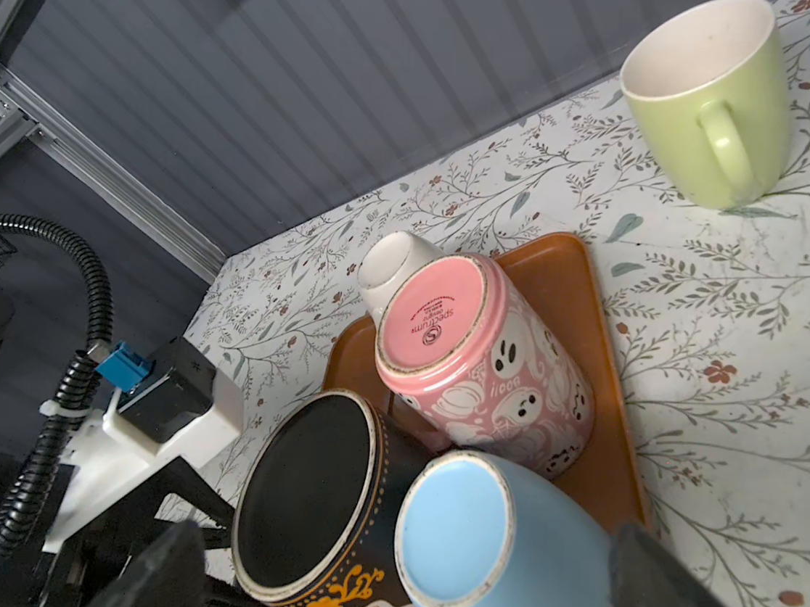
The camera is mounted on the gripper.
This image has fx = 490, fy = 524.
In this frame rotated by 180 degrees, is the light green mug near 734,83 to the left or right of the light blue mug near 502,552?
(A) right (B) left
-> (B) left
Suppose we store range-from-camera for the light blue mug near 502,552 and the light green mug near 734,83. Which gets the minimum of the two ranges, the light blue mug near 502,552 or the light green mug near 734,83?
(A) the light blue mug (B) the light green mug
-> (A) the light blue mug
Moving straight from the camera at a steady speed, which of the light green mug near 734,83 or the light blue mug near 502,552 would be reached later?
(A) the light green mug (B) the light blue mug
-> (A) the light green mug
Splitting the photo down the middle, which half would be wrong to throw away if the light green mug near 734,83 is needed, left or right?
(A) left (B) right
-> (B) right
